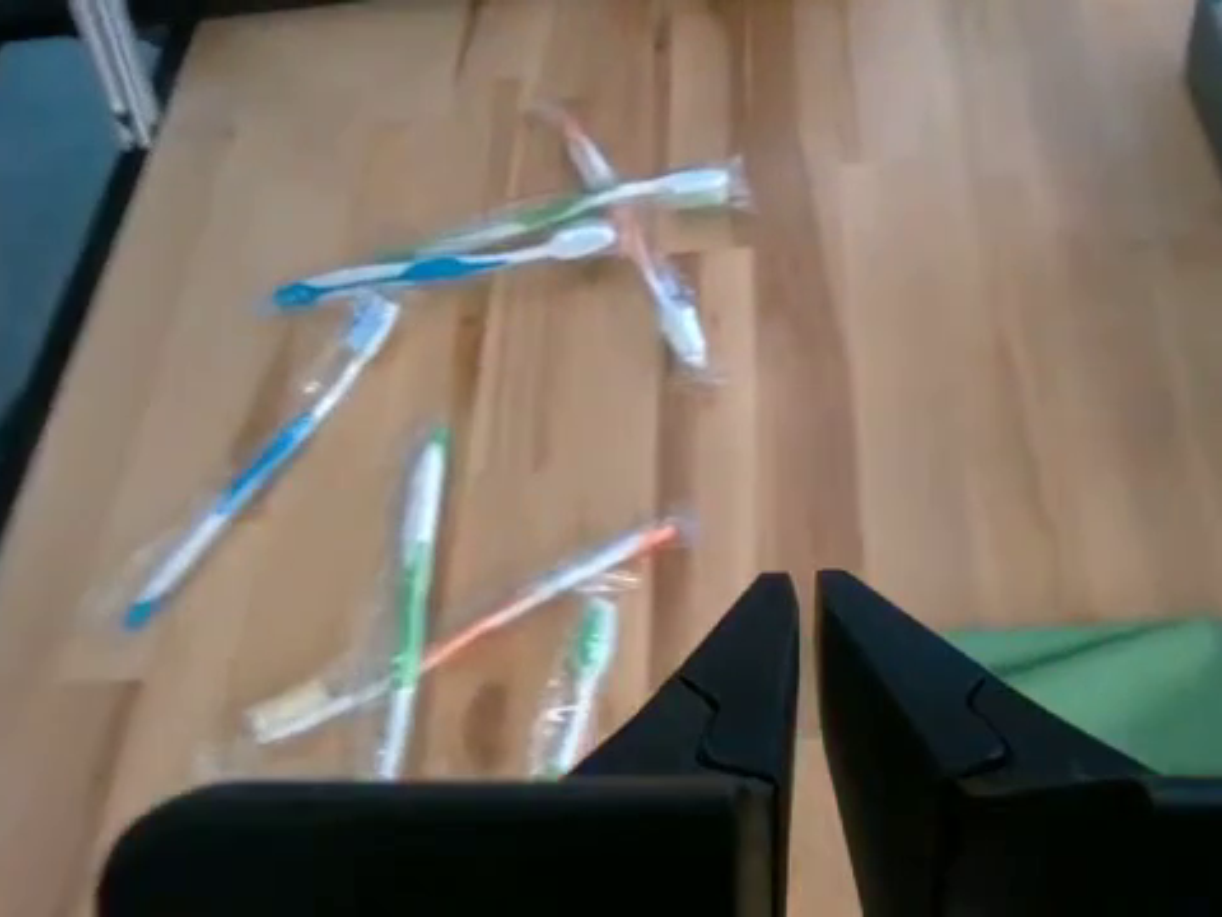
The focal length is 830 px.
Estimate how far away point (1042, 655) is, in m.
0.30
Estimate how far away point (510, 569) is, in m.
0.35
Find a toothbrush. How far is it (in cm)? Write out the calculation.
Pixel: (372, 322)
Endpoints: (139, 628), (387, 302)
Size in the image = sqrt((387 - 139)**2 + (628 - 302)**2) = 410 px
Actual size ~ 18.3 cm
Distance = focal length * actual size / size in the image = 830 * 18.3 / 410 = 37.0 cm
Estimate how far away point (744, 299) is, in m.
0.39
